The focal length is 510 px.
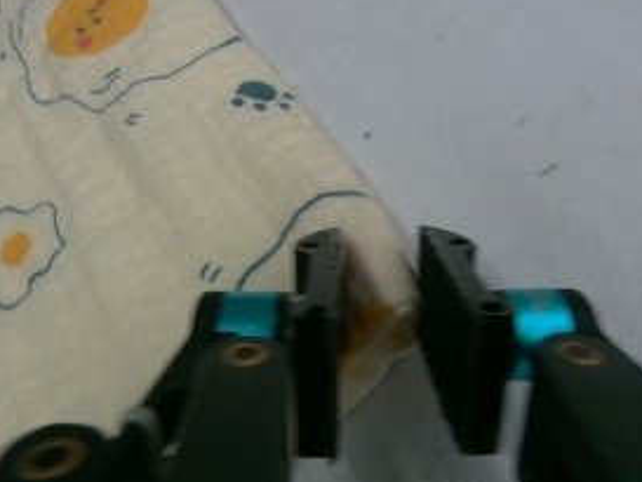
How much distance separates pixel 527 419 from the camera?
0.07 meters

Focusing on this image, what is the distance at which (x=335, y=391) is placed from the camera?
7.2 centimetres

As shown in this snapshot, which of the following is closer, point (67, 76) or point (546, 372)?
point (546, 372)

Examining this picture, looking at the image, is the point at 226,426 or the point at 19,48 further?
the point at 19,48

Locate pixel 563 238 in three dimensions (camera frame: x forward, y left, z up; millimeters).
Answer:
(109, -52, 0)

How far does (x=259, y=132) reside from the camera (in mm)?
117

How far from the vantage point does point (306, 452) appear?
0.07m

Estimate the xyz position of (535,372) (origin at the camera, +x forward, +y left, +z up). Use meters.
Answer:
(0.066, -0.028, -0.017)

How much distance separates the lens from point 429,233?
3.66 inches

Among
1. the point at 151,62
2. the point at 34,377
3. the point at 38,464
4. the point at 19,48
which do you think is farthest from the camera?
the point at 19,48

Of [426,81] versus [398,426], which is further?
[426,81]

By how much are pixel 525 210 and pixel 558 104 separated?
3.0 cm

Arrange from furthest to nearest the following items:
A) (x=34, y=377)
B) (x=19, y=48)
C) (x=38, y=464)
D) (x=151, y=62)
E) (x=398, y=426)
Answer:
(x=19, y=48) > (x=151, y=62) > (x=34, y=377) > (x=398, y=426) > (x=38, y=464)

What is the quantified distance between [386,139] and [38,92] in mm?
109

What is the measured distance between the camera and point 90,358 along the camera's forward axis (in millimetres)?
116

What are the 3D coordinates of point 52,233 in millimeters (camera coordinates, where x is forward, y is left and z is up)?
(137, 72, 2)

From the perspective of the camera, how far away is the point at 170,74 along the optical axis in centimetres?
14.3

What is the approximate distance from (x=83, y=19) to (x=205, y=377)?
142 millimetres

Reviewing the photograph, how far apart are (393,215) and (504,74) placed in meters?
0.05

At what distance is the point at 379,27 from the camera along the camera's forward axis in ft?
0.48

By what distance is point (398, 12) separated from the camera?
0.15 meters

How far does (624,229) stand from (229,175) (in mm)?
85

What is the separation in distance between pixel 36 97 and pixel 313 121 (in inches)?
3.56
